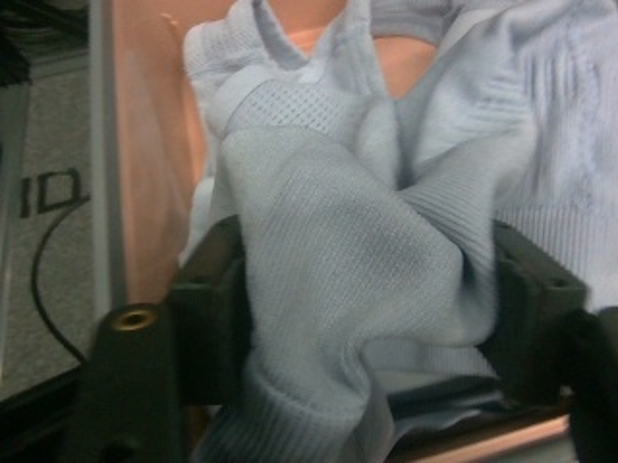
[request] So how far is the tray wall at [151, 145] from the bunched light blue sock at [346, 253], in millimetres? Tell me briefly.
[reply] Around 131 mm.
[request] Check whether the distance from the camera to the tray wall at [151, 145] exceeds 90 mm. Answer yes or no.
[reply] yes
[request] How far apart, point to point, are pixel [329, 359] and pixel [555, 298], in millimetres? Tell me briefly.
[reply] I'd say 41 mm.
